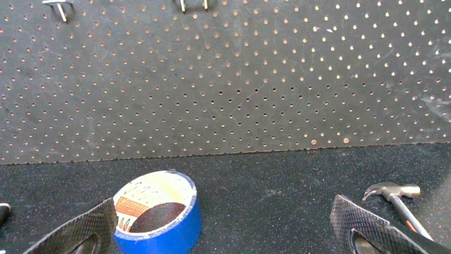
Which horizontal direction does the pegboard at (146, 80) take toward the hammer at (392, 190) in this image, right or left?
Right

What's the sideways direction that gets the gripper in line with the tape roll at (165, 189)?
Left

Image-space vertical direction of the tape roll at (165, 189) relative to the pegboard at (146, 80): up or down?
Down

